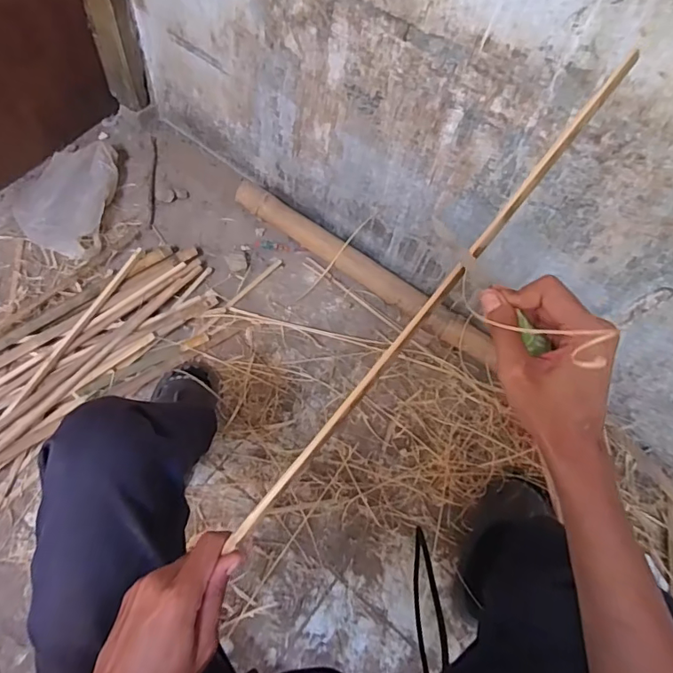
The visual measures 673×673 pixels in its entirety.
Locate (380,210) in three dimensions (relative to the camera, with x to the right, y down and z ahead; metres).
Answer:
(0.096, -0.282, 1.126)

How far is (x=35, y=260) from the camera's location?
118.9 centimetres

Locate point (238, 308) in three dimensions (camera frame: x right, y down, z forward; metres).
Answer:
(-0.234, -0.068, 1.184)

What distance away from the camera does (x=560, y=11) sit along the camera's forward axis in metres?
0.633

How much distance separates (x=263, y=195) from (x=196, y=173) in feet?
0.795

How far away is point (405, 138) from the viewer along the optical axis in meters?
0.927

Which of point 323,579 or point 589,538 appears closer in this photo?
point 589,538

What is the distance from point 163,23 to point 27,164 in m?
0.524

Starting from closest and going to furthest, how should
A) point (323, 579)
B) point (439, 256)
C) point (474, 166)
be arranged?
1. point (474, 166)
2. point (323, 579)
3. point (439, 256)

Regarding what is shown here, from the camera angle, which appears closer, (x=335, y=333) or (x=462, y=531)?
(x=462, y=531)

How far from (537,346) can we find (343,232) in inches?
35.84

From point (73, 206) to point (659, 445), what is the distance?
1440 millimetres

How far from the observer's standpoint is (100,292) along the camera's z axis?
3.674ft

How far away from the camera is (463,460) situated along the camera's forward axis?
1075 millimetres

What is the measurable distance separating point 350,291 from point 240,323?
0.906 ft

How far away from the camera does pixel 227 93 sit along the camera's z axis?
3.777 ft

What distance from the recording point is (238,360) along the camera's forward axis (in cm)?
113.0

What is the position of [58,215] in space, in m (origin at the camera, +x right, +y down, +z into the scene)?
(-0.688, -0.300, 1.191)

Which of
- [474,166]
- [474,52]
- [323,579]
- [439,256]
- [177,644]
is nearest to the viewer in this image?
[177,644]

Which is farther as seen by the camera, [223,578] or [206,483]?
[206,483]

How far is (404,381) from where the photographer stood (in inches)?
44.91

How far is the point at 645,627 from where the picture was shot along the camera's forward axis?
382 mm

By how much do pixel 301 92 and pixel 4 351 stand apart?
2.767ft
